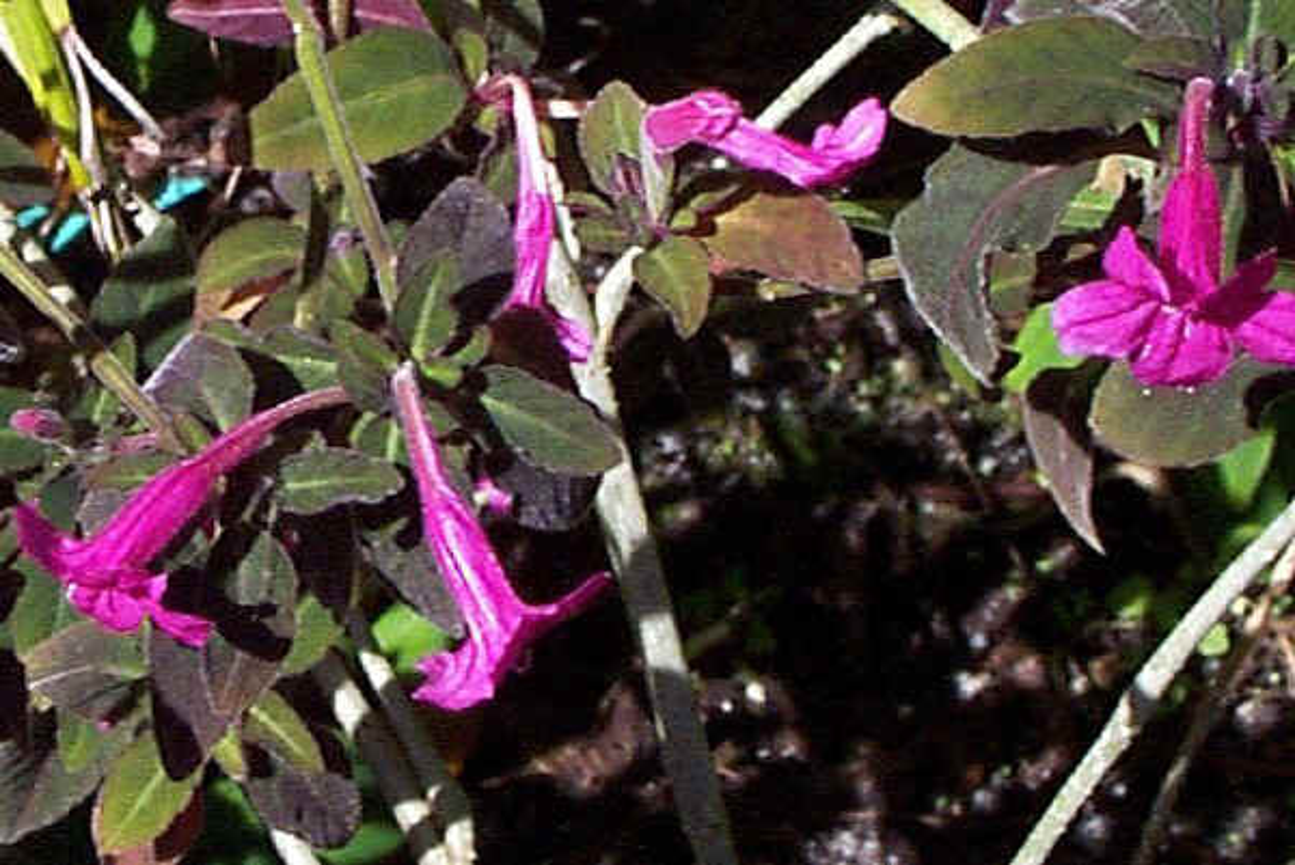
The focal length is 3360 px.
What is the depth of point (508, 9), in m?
0.512
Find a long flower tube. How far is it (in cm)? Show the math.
Position in the image: (469, 577)
Opposite edges: (404, 365), (491, 697)
Size in pixels = sqrt((491 - 404)**2 + (697 - 365)**2) = 343 px
Physical size ~ 4.5 cm
Depth = focal length * physical size / size in pixels = 3360 * 4.5 / 343 = 44.1 cm
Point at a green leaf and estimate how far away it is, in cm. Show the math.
Position in the image: (1037, 83)
Opposite edges: (892, 102), (1175, 87)
Size in pixels = sqrt((1175 - 892)**2 + (102 - 87)**2) = 283 px
Physical size ~ 3.7 cm
Depth = focal length * physical size / size in pixels = 3360 * 3.7 / 283 = 43.9 cm
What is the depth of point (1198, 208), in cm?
42.4
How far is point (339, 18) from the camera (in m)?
0.512
